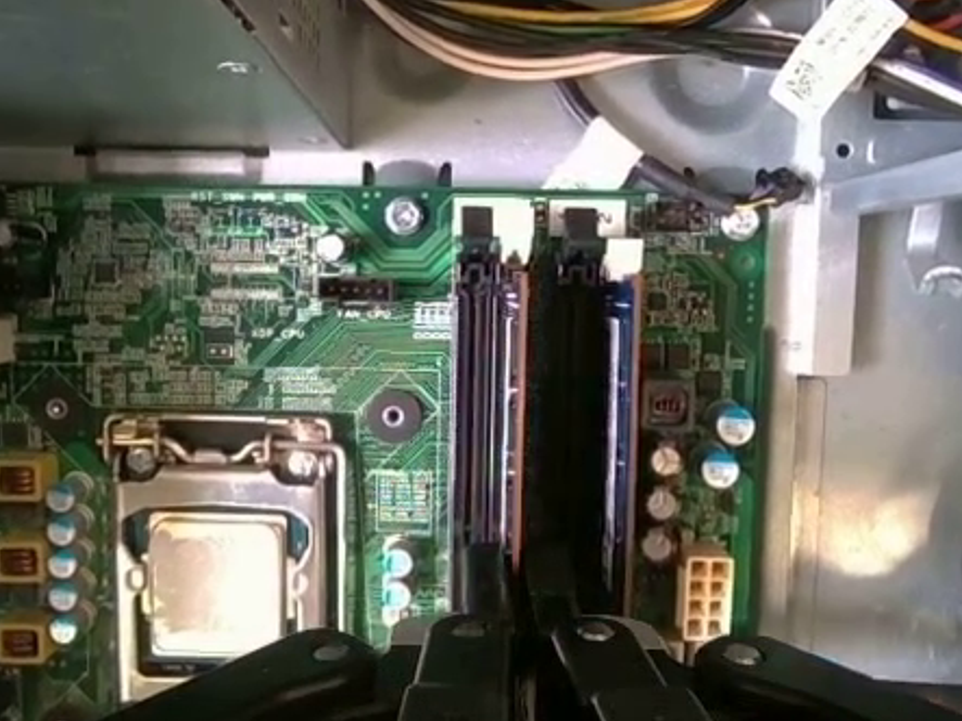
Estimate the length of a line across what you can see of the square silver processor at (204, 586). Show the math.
Physical size: about 3.1 cm
Edge pixels: (148, 586), (287, 586)
Size in the image = 287 - 148 = 139 px
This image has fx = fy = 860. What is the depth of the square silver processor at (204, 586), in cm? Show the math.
Distance from the camera = focal length * physical size / size in the image = 860 * 3.1 / 139 = 19.2 cm
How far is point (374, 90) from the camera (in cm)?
19.2
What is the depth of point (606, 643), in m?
0.120
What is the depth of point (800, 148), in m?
0.191
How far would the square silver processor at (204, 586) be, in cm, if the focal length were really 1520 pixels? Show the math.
Distance from the camera = focal length * physical size / size in the image = 1520 * 3.1 / 139 = 33.9 cm
